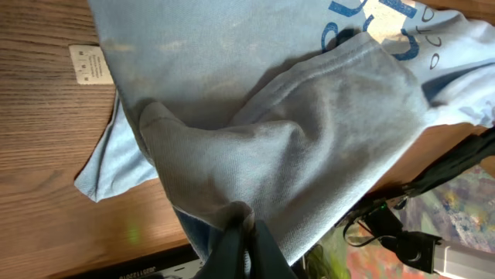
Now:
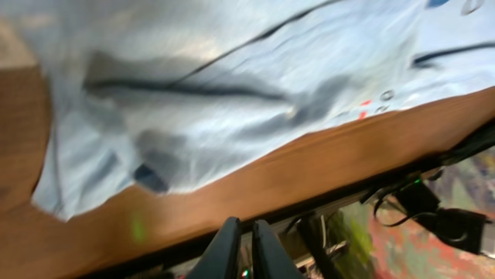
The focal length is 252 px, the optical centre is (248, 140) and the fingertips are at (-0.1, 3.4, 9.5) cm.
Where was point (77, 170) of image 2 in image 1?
[116, 161]
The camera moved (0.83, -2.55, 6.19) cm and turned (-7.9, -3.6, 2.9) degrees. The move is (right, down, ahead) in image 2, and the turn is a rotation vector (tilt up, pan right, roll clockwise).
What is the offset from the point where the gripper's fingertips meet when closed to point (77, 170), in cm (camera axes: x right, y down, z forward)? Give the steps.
Same point in image 1: (116, 161)
Lens distortion: small
Corrected for the turn = (116, 161) rotated by (7.9, 3.6, -2.9) degrees = (136, 132)
Disparity in x = 136 - 77 = 59 px
Pixels from centre = 136 - 248 = -112 px
Depth = (focal length * move right - pixels from centre * move ahead) / disparity = (252 * 0.83 - (-112) * 6.19) / 59 = (209.16 - (-693.28)) / 59 = 902.44 / 59 = 15.3 cm
Right of the camera = (x - centre x) * depth / focal length = (77 - 248) * 15.3 / 252 = -10.4 cm
Down from the camera = (y - centre y) * depth / focal length = (170 - 140) * 15.3 / 252 = 1.8 cm
Offset = (right, down, depth) - fingertips = (-10.4, 1.8, 15.3) - (-0.1, 3.4, 9.5) = (-10.3, -1.6, 5.8) cm
Would closing now pinch that exact spot? no
